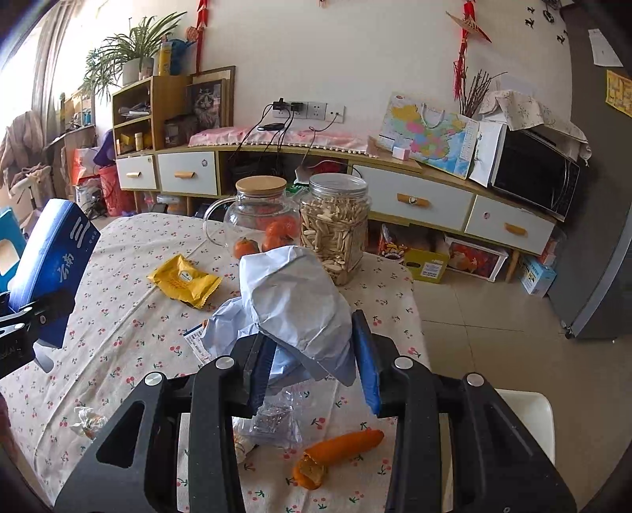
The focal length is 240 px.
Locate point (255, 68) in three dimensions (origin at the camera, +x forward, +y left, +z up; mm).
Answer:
(892, 293, 917)

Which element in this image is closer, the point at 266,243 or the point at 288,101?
the point at 266,243

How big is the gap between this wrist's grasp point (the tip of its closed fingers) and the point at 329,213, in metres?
0.217

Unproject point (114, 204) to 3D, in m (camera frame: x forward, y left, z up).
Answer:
(1.178, 1.338, 0.353)

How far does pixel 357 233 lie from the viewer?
1.121ft

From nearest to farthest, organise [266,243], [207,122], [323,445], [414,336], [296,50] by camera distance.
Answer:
[323,445] < [414,336] < [266,243] < [296,50] < [207,122]

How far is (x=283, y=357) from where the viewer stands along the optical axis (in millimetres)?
120

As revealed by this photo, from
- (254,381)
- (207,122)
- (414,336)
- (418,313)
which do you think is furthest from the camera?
(207,122)

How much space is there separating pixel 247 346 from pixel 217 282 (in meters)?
0.269

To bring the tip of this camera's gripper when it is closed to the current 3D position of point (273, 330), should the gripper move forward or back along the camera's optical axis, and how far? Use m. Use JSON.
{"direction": "back", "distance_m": 0.038}

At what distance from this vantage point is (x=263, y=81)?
3.049 feet

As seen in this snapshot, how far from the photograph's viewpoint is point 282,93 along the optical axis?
0.952m

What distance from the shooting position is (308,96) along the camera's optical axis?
942 mm

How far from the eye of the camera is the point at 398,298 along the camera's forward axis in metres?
0.363

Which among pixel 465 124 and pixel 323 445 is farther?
pixel 465 124

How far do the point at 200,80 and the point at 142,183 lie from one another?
639 millimetres

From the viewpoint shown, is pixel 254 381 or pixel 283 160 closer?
pixel 254 381

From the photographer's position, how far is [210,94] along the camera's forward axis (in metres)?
0.972

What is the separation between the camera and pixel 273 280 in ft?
0.334

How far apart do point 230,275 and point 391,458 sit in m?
0.335

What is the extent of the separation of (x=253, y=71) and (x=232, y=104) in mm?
212

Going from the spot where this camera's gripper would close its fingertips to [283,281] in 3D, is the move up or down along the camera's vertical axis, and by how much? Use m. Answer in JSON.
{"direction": "up", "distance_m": 0.026}

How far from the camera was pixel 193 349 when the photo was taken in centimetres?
23.9

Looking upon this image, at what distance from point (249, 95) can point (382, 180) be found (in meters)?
0.792

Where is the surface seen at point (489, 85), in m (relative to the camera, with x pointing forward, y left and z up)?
(0.657, -0.769, 0.763)

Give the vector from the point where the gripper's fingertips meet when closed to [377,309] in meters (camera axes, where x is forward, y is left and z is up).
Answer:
(0.204, -0.085, -0.036)

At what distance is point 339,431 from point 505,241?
3.345 ft
